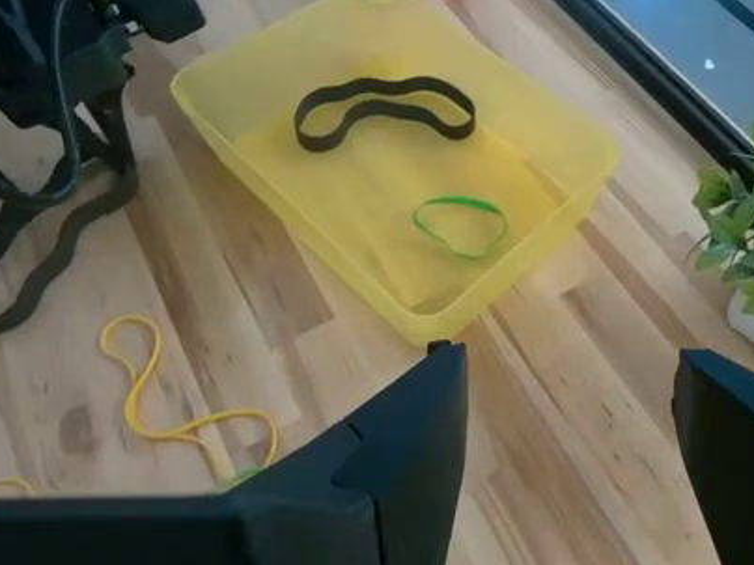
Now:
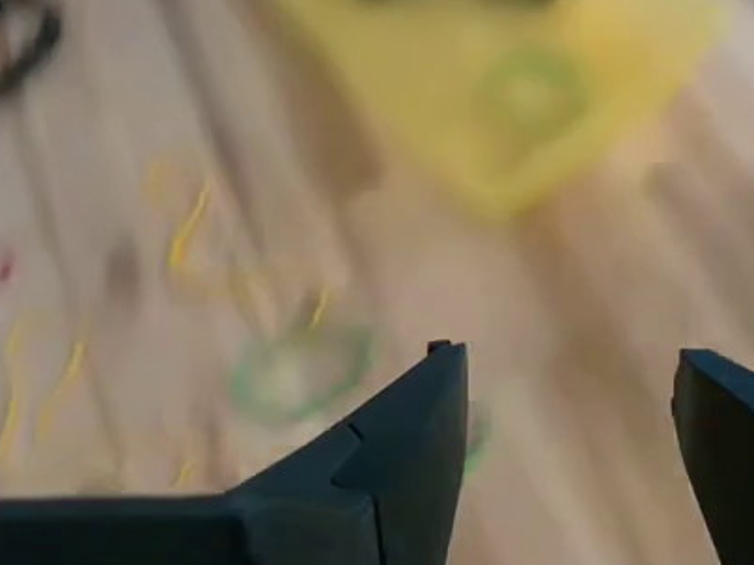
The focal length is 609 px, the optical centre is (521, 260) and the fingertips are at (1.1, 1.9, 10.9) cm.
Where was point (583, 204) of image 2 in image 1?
[510, 326]
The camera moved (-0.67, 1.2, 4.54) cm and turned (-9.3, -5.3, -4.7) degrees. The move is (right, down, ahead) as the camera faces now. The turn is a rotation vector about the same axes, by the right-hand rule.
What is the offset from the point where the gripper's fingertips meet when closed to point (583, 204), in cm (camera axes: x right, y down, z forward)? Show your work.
In image 1: (510, 326)
Lens distortion: small
With the camera's turn undone = (510, 326) rotated by (9.3, 5.3, 4.7) degrees = (565, 228)
Parallax in y = 228 − 204 = 24 px
Pixels from centre = 228 − 260 = -32 px
Depth = (focal length × move down − pixels from centre × move ahead) ÷ parallax = (609 × 1.2 − (-32) × 4.54) ÷ 24 = (730.8 − (-145.28)) ÷ 24 = 876.08 ÷ 24 = 36.5 cm
Right of the camera = (x − centre x) × depth ÷ focal length = (583 − 521) × 36.5 ÷ 609 = 3.7 cm
Down from the camera = (y − centre y) × depth ÷ focal length = (204 − 260) × 36.5 ÷ 609 = -3.4 cm
Offset = (right, down, depth) − fingertips = (3.7, -3.4, 36.5) − (1.1, 1.9, 10.9) = (2.6, -5.3, 25.6) cm
Between the fingers? no
